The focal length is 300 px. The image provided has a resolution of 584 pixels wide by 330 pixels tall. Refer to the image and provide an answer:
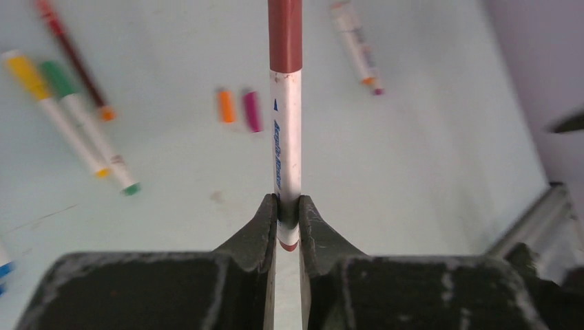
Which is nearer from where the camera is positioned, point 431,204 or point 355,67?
point 355,67

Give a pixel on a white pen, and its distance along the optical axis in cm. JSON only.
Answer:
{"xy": [286, 144], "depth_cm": 12.3}

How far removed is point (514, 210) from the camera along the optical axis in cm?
52.2

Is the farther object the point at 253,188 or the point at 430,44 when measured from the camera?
the point at 430,44

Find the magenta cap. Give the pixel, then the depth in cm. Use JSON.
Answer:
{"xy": [251, 111], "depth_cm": 30.6}

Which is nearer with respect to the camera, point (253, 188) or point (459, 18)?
point (253, 188)

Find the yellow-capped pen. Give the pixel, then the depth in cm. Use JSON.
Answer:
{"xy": [41, 95], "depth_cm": 22.7}

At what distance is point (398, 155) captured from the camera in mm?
405

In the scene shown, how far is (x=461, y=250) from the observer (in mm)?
440

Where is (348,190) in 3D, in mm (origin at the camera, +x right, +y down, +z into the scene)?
(65, 30, 359)

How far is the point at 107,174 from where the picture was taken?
245 millimetres

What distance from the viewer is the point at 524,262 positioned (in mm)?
494

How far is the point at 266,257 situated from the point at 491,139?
0.568 metres

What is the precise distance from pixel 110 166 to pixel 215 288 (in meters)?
0.258

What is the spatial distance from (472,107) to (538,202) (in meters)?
0.245

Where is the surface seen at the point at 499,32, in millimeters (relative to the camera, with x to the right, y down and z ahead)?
(404, -262, 575)

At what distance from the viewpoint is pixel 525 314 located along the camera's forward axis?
0.031 meters

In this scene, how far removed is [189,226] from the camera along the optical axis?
0.894 ft

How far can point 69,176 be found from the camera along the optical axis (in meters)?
0.235

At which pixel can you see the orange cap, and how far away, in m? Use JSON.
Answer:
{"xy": [225, 107], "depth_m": 0.294}

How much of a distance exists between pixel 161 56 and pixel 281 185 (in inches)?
8.69
